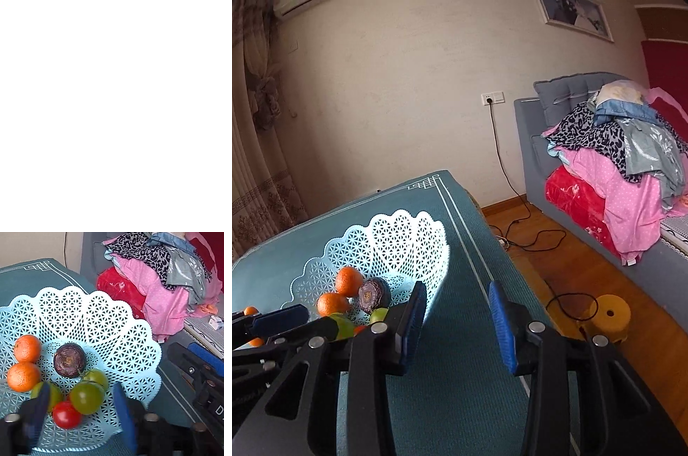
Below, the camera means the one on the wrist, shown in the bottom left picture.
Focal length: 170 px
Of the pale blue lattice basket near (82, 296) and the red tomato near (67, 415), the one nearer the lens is the red tomato.
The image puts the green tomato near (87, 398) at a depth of 5.4 inches.
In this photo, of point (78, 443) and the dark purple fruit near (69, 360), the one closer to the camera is point (78, 443).
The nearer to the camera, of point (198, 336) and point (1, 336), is point (1, 336).
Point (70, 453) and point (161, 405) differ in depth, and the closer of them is point (70, 453).
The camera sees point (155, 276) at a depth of 43.5 inches.
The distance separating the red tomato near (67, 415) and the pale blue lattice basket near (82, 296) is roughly 6.8 inches.
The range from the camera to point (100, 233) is 55.0 inches.
